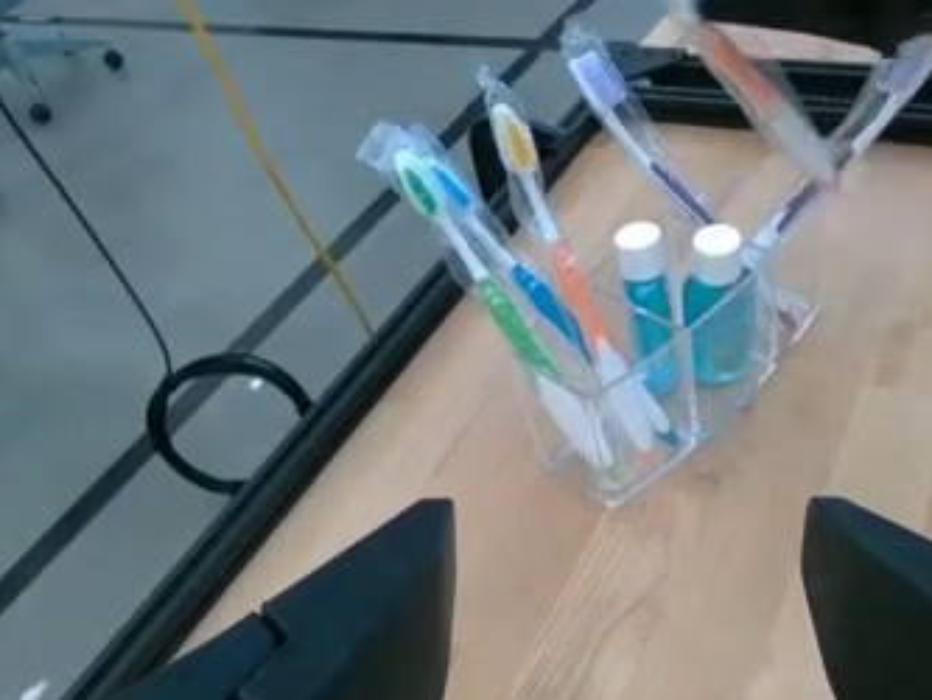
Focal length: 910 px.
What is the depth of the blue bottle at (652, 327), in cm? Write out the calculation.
Real size ~ 8.5 cm
Edges: (635, 222), (664, 396)
Size in pixels = sqrt((664 - 635)**2 + (396 - 222)**2) = 176 px
Distance from the camera = focal length * real size / size in pixels = 910 * 8.5 / 176 = 43.9 cm
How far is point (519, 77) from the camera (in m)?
2.67
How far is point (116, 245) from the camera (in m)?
2.42
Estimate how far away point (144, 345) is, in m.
2.06
